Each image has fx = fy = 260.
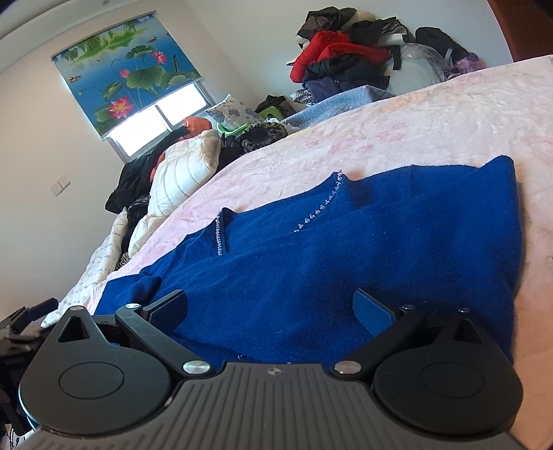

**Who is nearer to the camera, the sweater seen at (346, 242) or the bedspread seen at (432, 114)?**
The sweater

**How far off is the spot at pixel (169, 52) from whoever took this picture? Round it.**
Roughly 201 centimetres

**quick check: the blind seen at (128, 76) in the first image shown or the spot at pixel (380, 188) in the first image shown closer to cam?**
The spot at pixel (380, 188) in the first image shown

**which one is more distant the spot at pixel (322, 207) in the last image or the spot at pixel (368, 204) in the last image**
The spot at pixel (322, 207) in the last image

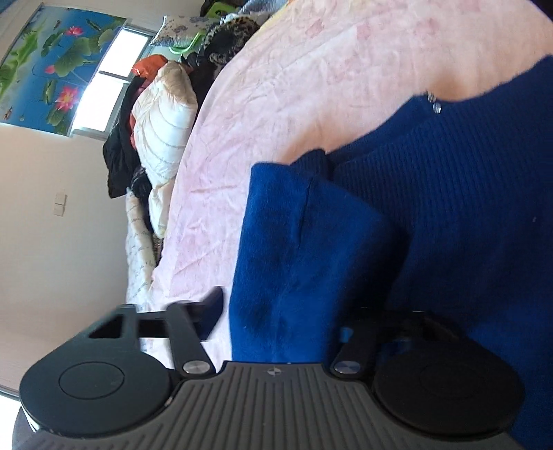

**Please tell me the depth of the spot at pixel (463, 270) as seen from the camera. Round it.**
Roughly 9 centimetres

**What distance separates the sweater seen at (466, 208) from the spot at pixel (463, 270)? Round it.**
Roughly 3 centimetres

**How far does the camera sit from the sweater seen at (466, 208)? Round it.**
Roughly 10 centimetres

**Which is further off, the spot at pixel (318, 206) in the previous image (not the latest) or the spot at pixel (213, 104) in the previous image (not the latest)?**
The spot at pixel (213, 104) in the previous image (not the latest)

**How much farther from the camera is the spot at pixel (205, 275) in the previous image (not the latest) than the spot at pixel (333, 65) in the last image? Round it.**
6 centimetres

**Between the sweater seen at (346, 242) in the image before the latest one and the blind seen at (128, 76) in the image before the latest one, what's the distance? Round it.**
Roughly 259 centimetres

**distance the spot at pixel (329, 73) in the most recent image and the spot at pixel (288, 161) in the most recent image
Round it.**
Roughly 10 centimetres

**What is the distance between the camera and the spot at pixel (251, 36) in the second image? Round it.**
Roughly 47 centimetres

